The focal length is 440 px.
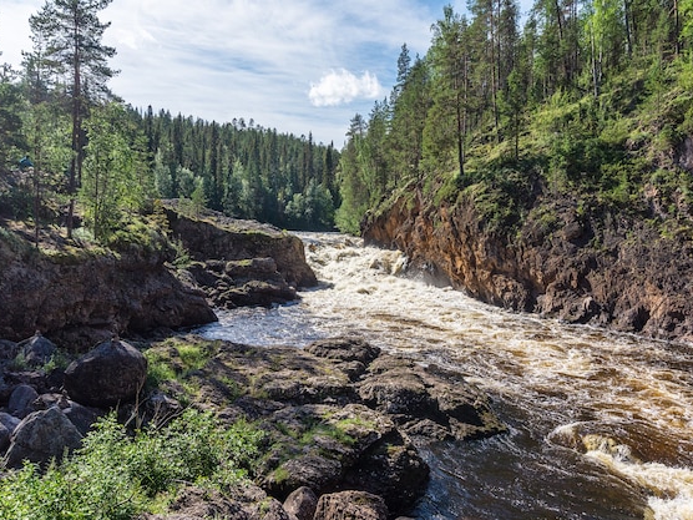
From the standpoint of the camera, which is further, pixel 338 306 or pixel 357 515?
pixel 338 306

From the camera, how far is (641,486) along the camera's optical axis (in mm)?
9475

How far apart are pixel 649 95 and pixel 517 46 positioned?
3027 centimetres

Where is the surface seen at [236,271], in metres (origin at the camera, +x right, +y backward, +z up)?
(-8.52, -34.18, -0.87)

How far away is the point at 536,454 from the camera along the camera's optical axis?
36.1 feet

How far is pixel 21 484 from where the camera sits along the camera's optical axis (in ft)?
18.0

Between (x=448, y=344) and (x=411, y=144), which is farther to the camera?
(x=411, y=144)

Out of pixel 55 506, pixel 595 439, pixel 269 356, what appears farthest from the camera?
pixel 269 356

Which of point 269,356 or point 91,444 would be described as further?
point 269,356

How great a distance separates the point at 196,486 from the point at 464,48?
134ft

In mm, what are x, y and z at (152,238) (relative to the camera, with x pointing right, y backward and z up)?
(-11414, -26125, 1248)

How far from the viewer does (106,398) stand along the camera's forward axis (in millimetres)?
11153

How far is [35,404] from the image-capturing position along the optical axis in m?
10.9

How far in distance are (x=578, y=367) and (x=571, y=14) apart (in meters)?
46.6

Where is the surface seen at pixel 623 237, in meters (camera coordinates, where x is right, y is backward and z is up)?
(15.23, -23.88, 1.23)

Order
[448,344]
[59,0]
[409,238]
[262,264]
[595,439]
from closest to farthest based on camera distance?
1. [595,439]
2. [448,344]
3. [59,0]
4. [262,264]
5. [409,238]

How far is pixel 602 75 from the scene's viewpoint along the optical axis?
132ft

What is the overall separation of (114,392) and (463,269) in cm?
2717

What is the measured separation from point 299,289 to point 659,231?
84.4ft

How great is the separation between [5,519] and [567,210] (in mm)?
28959

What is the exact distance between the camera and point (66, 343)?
17965mm

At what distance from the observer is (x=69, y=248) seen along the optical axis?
2013 cm

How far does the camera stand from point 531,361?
18.0 meters
